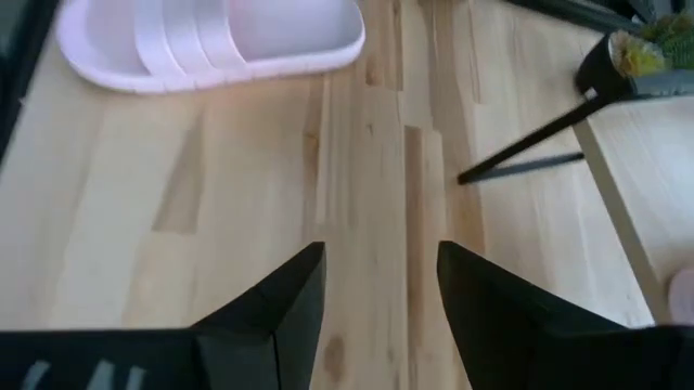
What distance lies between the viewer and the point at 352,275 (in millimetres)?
304

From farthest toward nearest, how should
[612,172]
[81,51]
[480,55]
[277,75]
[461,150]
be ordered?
1. [480,55]
2. [461,150]
3. [277,75]
4. [81,51]
5. [612,172]

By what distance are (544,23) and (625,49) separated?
116 mm

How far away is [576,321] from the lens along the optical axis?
2.39 inches

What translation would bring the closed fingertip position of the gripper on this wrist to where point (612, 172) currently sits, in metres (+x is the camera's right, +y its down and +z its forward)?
(0.157, -0.033, 0.117)

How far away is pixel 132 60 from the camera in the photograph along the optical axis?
28.0 centimetres

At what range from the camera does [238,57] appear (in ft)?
0.94

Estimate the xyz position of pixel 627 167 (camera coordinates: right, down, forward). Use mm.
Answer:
(182, -19, 232)

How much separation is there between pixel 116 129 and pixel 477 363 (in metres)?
0.31

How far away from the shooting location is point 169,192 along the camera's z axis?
0.28 m

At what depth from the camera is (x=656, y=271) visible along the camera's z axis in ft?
0.70

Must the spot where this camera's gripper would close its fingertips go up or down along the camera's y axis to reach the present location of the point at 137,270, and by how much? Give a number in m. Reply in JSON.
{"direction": "down", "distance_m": 0.036}

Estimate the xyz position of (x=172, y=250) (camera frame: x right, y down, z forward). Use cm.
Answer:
(-13.9, 4.2, 26.7)

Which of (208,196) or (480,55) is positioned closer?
(208,196)

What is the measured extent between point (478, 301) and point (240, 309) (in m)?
0.05

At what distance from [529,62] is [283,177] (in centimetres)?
36.4

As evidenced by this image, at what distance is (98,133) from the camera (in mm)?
274

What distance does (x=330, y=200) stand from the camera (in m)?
0.32

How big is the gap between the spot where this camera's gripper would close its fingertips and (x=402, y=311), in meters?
0.22

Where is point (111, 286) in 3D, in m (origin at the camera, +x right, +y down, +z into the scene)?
(-0.173, 0.065, 0.248)

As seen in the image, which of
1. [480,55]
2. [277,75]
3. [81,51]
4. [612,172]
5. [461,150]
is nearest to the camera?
[612,172]

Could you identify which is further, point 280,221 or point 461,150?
point 461,150

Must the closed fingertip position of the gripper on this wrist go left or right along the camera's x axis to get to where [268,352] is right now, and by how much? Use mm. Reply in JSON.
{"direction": "left", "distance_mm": 24}

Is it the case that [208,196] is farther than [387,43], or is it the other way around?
[387,43]

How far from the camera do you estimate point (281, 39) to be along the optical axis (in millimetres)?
321

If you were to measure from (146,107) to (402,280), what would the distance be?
265 millimetres

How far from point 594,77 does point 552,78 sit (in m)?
0.05
